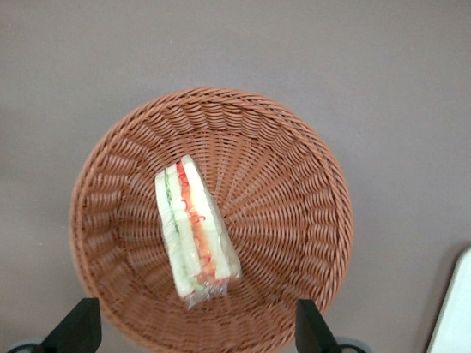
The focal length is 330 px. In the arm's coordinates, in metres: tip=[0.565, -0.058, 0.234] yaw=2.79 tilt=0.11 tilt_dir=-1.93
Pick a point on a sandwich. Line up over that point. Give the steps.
Sandwich: at (196, 236)
Where the gripper would land: (210, 253)
Offset right in the picture: about -0.012 m
Offset up in the picture: about 0.013 m
Picture right, in the arm's axes = (cos(yaw), sin(yaw)) = (cos(2.79), sin(2.79)) = (-0.939, 0.344)
Picture up, in the arm's axes = (-sin(yaw), cos(yaw)) = (-0.344, -0.939)
Move = offset right * picture right + offset up * picture up = -0.012 * (-0.939, 0.344) + 0.013 * (-0.344, -0.939) = (0.007, -0.016) m
New position = tip + move = (0.565, -0.058) + (0.007, -0.016) = (0.572, -0.074) m
Distance to move = sqrt(0.007^2 + (-0.016)^2) = 0.017 m
Lined up before moving (within 0.02 m)? 0.017 < 0.02, so yes
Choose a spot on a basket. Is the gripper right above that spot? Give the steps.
Basket: at (309, 211)
Where the gripper would land: (210, 253)
Offset right in the picture: about 0.109 m
Offset up in the picture: about 0.024 m
Picture right, in the arm's axes = (cos(yaw), sin(yaw)) = (cos(2.79), sin(2.79)) = (-0.939, 0.344)
Picture up, in the arm's axes = (-sin(yaw), cos(yaw)) = (-0.344, -0.939)
Move = offset right * picture right + offset up * picture up = 0.109 * (-0.939, 0.344) + 0.024 * (-0.344, -0.939) = (-0.111, 0.015) m
New position = tip + move = (0.565, -0.058) + (-0.111, 0.015) = (0.454, -0.043) m
Distance to move = sqrt((-0.111)^2 + 0.015^2) = 0.112 m
Lined up (within 0.02 m)? 0.112 >= 0.02, so no
